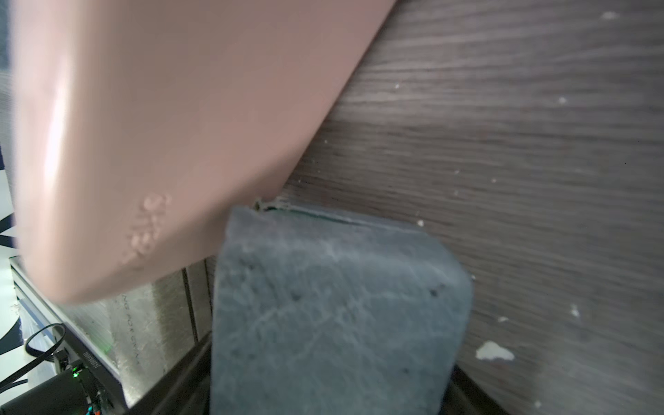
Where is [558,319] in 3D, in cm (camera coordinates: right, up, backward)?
(7.3, -3.2, -7.2)

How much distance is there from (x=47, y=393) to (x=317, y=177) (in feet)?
1.242

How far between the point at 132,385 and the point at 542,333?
21.6 cm

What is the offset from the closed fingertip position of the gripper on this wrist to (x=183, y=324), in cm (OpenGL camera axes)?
(-8.1, -1.3, -4.0)

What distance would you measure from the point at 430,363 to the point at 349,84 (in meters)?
0.087

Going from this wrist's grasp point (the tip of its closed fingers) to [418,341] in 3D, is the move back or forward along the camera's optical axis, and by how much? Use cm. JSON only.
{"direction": "back", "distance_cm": 3.6}

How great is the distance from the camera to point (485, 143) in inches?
2.85

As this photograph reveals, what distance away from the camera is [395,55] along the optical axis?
79 mm

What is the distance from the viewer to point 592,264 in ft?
0.216

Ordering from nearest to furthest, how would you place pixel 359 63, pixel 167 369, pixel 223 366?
pixel 223 366, pixel 359 63, pixel 167 369

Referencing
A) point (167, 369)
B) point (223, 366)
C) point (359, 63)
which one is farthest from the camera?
point (167, 369)

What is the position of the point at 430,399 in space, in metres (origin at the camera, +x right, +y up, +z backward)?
(0.029, -0.048, -0.062)

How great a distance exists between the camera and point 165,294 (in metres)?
0.127

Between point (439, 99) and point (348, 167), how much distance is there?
0.038 meters

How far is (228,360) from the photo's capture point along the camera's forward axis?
2.44 inches

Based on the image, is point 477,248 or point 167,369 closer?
point 477,248

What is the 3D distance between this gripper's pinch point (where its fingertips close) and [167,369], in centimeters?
9.8

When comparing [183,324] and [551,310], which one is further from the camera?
[183,324]

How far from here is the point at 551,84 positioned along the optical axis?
6.3 centimetres

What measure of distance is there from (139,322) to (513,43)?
0.652ft

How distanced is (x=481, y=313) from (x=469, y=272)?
0.015 meters

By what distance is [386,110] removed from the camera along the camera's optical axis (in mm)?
83

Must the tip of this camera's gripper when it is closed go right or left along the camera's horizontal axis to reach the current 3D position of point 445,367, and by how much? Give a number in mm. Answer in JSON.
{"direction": "right", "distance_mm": 32}

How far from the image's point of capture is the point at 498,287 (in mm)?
78

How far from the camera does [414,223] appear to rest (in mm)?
87

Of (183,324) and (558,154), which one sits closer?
(558,154)

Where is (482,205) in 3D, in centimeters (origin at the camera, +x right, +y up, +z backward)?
(5.3, 0.1, -7.6)
